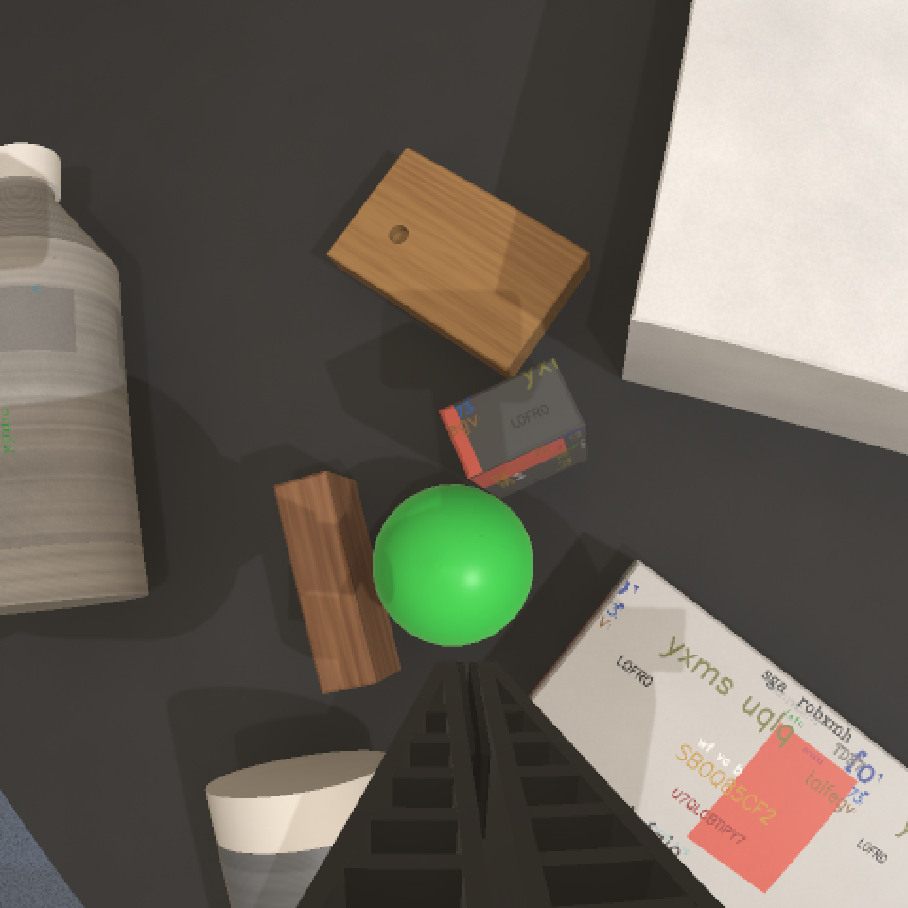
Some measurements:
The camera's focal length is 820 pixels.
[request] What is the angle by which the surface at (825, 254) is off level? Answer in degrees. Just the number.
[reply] 0
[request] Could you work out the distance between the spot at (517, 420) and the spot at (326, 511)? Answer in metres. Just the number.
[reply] 0.065
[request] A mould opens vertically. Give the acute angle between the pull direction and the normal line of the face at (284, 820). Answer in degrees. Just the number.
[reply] 10
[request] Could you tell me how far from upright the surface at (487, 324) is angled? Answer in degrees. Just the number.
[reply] 90
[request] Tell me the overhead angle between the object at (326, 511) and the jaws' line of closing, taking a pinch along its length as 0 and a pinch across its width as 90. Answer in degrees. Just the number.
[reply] 75
